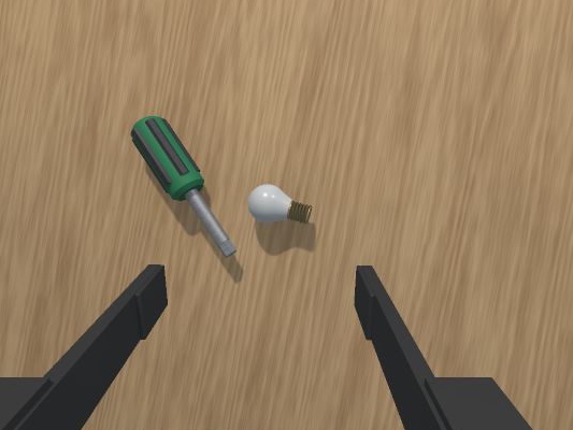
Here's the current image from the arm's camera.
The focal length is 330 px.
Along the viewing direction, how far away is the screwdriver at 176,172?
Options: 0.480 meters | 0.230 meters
0.230 meters
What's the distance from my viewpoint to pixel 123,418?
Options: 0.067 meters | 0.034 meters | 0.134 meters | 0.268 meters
0.268 meters
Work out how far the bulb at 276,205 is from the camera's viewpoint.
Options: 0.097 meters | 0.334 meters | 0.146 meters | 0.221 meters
0.221 meters
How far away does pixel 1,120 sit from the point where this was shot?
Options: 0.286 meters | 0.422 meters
0.286 meters
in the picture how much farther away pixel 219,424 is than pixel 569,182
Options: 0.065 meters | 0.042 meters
0.042 meters
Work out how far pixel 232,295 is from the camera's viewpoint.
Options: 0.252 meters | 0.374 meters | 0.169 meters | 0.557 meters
0.252 meters
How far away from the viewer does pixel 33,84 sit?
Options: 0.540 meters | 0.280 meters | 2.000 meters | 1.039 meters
0.280 meters
